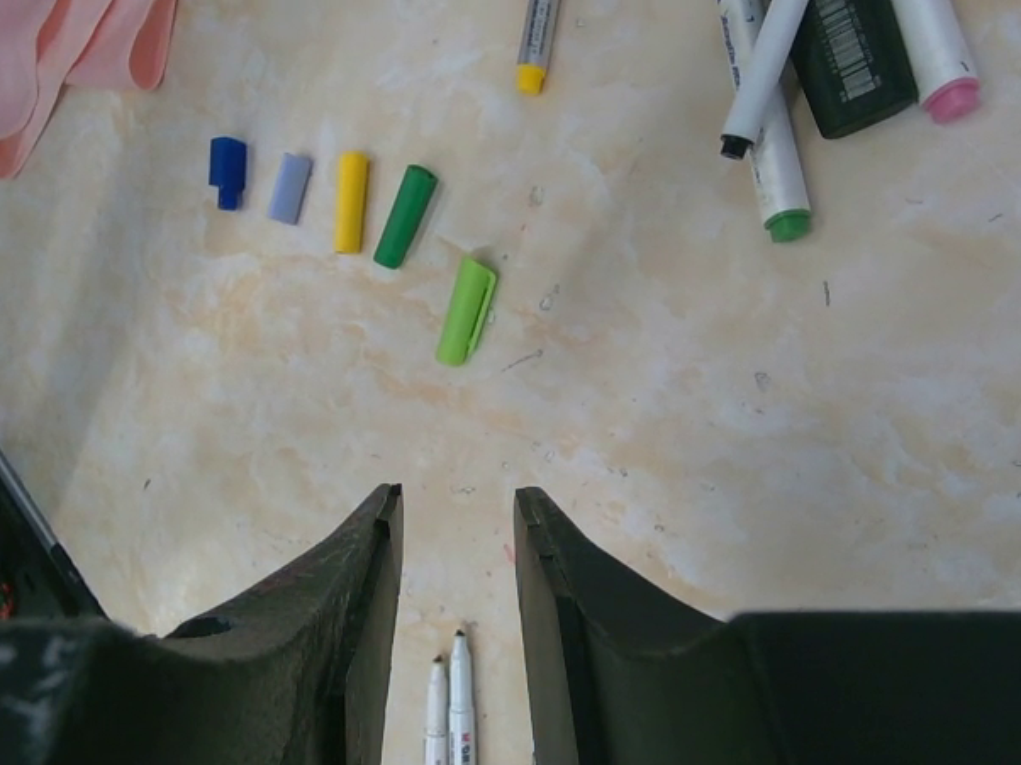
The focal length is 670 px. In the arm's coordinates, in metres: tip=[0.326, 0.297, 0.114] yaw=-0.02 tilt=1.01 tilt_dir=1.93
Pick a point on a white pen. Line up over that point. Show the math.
White pen: pixel (462, 691)
Spot straight below the gripper: (608, 472)
Gap right in the image ≈ -0.059 m
Gap up in the image ≈ -0.087 m
Image right, in the arm's axes = (cos(yaw), sin(yaw)) = (cos(-0.02), sin(-0.02)) = (1.000, -0.020)
Image up, in the arm's axes = (-sin(yaw), cos(yaw)) = (0.020, 1.000)
Move = gap right · image right + gap up · image up = -0.059 · (1.000, -0.020) + (-0.087) · (0.020, 1.000) = (-0.061, -0.086) m
Goal = tip + move = (0.326, 0.297) + (-0.061, -0.086) = (0.265, 0.211) m
Length of the move = √((-0.061)² + (-0.086)²) = 0.105 m
Lined up before the move (within 0.02 m)? 0.105 ≥ 0.02, so no
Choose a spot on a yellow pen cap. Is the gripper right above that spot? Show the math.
Yellow pen cap: pixel (351, 163)
Spot straight below the gripper: (608, 472)
Gap right in the image ≈ -0.107 m
Gap up in the image ≈ 0.127 m
Image right, in the arm's axes = (cos(yaw), sin(yaw)) = (cos(-0.02), sin(-0.02)) = (1.000, -0.020)
Image up, in the arm's axes = (-sin(yaw), cos(yaw)) = (0.020, 1.000)
Move = gap right · image right + gap up · image up = -0.107 · (1.000, -0.020) + 0.127 · (0.020, 1.000) = (-0.104, 0.129) m
Goal = tip + move = (0.326, 0.297) + (-0.104, 0.129) = (0.222, 0.426) m
Length of the move = √((-0.104)² + 0.129²) = 0.166 m
Lined up (within 0.02 m)? 0.166 ≥ 0.02, so no
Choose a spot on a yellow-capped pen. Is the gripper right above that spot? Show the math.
Yellow-capped pen: pixel (536, 46)
Spot straight below the gripper: (608, 472)
Gap right in the image ≈ -0.020 m
Gap up in the image ≈ 0.152 m
Image right, in the arm's axes = (cos(yaw), sin(yaw)) = (cos(-0.02), sin(-0.02)) = (1.000, -0.020)
Image up, in the arm's axes = (-sin(yaw), cos(yaw)) = (0.020, 1.000)
Move = gap right · image right + gap up · image up = -0.020 · (1.000, -0.020) + 0.152 · (0.020, 1.000) = (-0.017, 0.152) m
Goal = tip + move = (0.326, 0.297) + (-0.017, 0.152) = (0.309, 0.449) m
Length of the move = √((-0.017)² + 0.152²) = 0.153 m
Lined up (within 0.02 m)? 0.153 ≥ 0.02, so no
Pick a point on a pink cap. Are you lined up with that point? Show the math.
Pink cap: pixel (955, 100)
Spot straight below the gripper: (608, 472)
Gap right in the image ≈ 0.101 m
Gap up in the image ≈ 0.102 m
Image right, in the arm's axes = (cos(yaw), sin(yaw)) = (cos(-0.02), sin(-0.02)) = (1.000, -0.020)
Image up, in the arm's axes = (-sin(yaw), cos(yaw)) = (0.020, 1.000)
Move = gap right · image right + gap up · image up = 0.101 · (1.000, -0.020) + 0.102 · (0.020, 1.000) = (0.103, 0.100) m
Goal = tip + move = (0.326, 0.297) + (0.103, 0.100) = (0.429, 0.397) m
Length of the move = √(0.103² + 0.100²) = 0.144 m
Lined up (within 0.02 m)? 0.144 ≥ 0.02, so no
